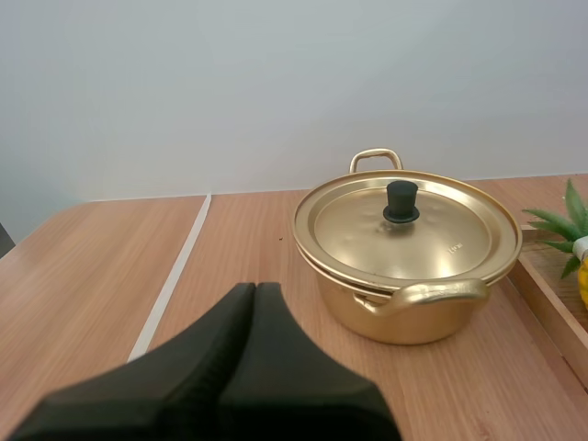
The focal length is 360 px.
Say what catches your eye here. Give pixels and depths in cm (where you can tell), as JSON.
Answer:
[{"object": "wooden table", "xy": [93, 258], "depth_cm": 39.0}, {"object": "gold pot", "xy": [404, 313]}]

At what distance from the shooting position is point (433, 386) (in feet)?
0.778

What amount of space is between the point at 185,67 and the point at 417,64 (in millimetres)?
269

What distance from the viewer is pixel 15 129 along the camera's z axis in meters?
0.456

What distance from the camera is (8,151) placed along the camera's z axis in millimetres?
473

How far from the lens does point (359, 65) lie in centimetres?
41.1

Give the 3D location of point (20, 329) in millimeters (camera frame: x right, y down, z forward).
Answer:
(-242, 95, 306)

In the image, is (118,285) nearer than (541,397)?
No

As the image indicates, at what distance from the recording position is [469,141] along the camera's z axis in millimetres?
456

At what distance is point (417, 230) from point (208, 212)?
0.939ft

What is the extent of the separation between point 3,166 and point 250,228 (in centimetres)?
36.3

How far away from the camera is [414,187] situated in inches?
10.51

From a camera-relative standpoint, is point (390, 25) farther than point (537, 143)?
No

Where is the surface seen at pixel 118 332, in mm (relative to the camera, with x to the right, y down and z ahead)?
(-152, 94, 296)

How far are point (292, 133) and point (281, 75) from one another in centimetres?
7.2

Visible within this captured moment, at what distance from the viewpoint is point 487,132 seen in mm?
450

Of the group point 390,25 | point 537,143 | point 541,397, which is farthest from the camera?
point 537,143

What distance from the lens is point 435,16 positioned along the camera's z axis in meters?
0.381
